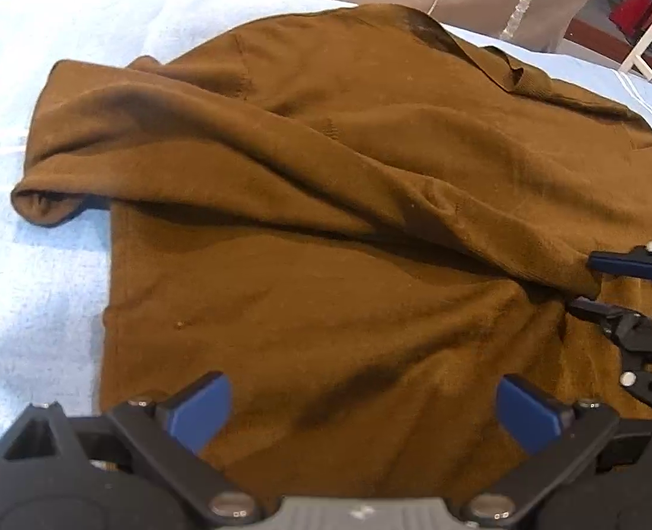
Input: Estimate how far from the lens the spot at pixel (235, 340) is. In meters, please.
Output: 0.179 meters.
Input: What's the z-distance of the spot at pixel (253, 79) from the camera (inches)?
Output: 10.2 inches from the camera.
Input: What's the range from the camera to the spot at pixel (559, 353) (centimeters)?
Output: Close to 20.0 centimeters.
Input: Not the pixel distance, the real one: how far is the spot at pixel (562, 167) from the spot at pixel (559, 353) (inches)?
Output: It's about 4.9 inches.
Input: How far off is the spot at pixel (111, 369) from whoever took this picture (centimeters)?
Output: Looks like 16.5 centimeters.
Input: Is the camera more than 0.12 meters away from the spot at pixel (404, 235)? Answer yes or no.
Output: yes
